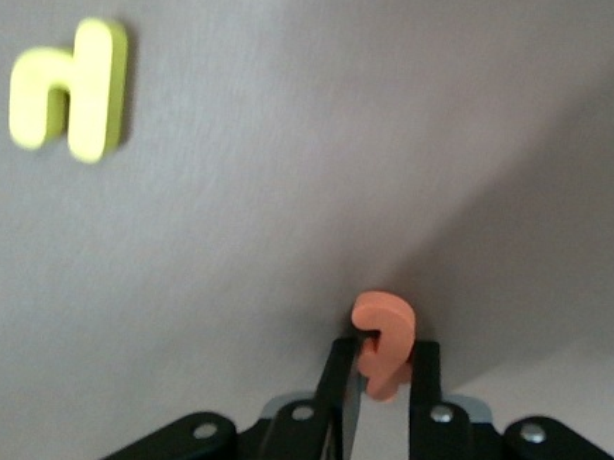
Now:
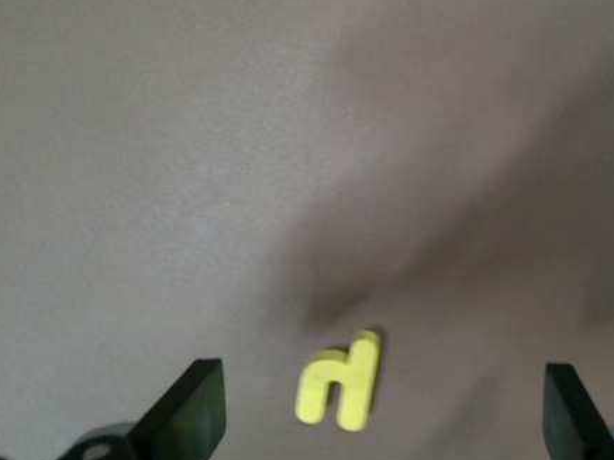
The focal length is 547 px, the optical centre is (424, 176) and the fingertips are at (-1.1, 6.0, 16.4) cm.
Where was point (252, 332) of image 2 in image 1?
out of view
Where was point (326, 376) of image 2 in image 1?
[47, 75]
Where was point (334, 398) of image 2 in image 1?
[67, 113]
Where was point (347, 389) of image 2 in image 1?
[78, 97]
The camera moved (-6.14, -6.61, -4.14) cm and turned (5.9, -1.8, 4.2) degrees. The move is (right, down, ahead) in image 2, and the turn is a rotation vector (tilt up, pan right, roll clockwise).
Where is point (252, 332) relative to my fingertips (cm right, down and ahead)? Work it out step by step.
Match in image 1: out of view, so can't triangulate
Estimated depth ≈ 18.7 cm
Right of the camera = (x - centre x) · depth / focal length = (252 - 424) · 18.7 / 547 = -5.9 cm
Down from the camera = (y - centre y) · depth / focal length = (332 - 176) · 18.7 / 547 = 5.3 cm
Offset = (right, down, depth) - fingertips = (-5.9, 5.3, 18.7) - (-1.1, 6.0, 16.4) = (-4.8, -0.7, 2.3) cm
Between the fingers? no
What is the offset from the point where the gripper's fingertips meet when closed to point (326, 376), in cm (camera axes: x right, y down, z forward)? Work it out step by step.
Match in image 1: (47, 75)
Lens distortion: small
Corrected for the turn = (47, 75) rotated by (-5.9, 1.8, -4.2) degrees = (72, 160)
Shift in x = 72 - 326 = -254 px
Pixels from centre = 72 - 424 = -352 px
Depth = (focal length · move right - pixels from centre · move ahead) / shift = (547 · (-6.14) - (-352) · (-4.14)) / (-254) = (-3358.58 - 1457.28) / (-254) = -4815.86 / (-254) = 19.0 cm
Right of the camera = (x - centre x) · depth / focal length = (326 - 424) · 19.0 / 547 = -3.4 cm
Down from the camera = (y - centre y) · depth / focal length = (376 - 176) · 19.0 / 547 = 6.9 cm
Offset = (right, down, depth) - fingertips = (-3.4, 6.9, 19.0) - (-1.1, 6.0, 16.4) = (-2.3, 0.9, 2.6) cm
Between the fingers? no
